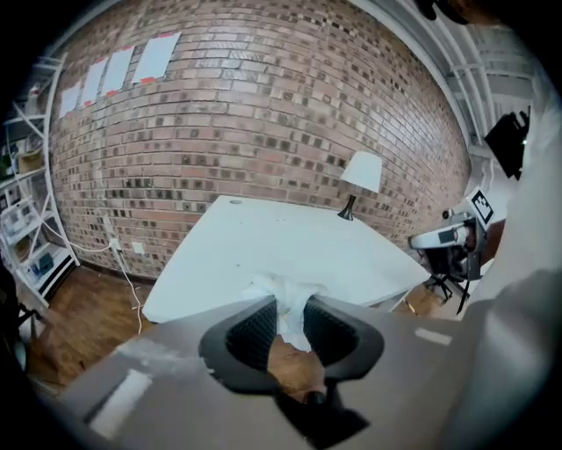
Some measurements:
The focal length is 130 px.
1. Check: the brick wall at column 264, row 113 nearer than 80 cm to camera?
Yes.
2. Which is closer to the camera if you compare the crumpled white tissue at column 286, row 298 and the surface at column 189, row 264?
The crumpled white tissue at column 286, row 298.
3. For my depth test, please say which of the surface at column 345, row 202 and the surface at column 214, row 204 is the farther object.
The surface at column 345, row 202.
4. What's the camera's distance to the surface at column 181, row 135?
Roughly 44.9 cm.
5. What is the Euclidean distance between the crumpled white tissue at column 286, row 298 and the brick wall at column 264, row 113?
Roughly 71.5 cm.
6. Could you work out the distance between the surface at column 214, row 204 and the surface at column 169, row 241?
Roughly 49.0 cm.
